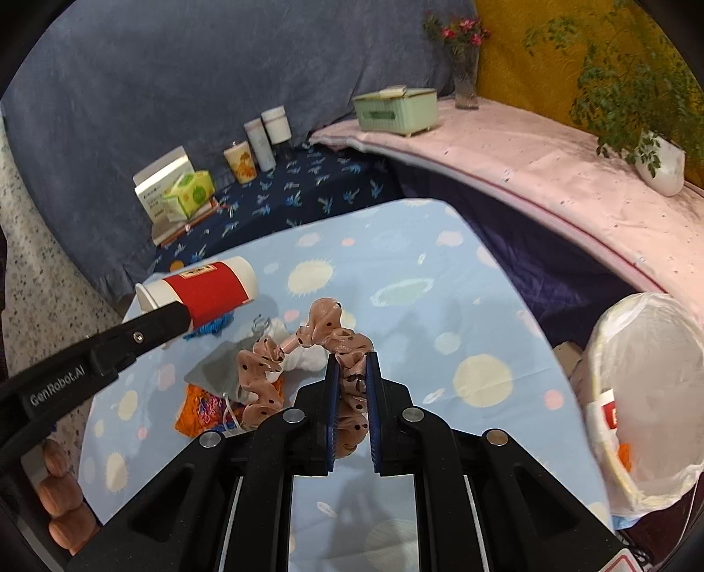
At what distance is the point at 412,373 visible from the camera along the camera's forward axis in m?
0.233

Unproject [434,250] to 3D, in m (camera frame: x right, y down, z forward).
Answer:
(0.103, -0.058, 0.337)

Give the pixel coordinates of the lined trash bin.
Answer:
(647, 396)

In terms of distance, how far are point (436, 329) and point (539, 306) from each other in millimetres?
512

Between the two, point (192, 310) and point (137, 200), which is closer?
point (192, 310)

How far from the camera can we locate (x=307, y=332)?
127 millimetres

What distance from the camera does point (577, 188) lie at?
0.319 metres

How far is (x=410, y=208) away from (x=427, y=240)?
95 mm

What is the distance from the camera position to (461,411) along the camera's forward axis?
0.649 feet

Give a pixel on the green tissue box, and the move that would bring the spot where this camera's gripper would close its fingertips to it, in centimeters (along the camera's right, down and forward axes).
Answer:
(396,110), offset (9.8, -46.4, 39.1)

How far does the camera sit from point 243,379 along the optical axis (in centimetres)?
12.2

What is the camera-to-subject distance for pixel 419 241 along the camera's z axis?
1.168 ft

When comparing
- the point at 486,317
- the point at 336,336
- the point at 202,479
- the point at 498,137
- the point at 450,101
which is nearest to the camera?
the point at 202,479

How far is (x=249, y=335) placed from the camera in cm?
30.5

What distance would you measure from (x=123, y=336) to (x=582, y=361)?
351mm

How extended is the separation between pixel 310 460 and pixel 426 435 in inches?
1.31

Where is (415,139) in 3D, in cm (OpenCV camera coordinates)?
(13.7, -35.1, 52.9)

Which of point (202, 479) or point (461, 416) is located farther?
point (461, 416)

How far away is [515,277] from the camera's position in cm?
62.5
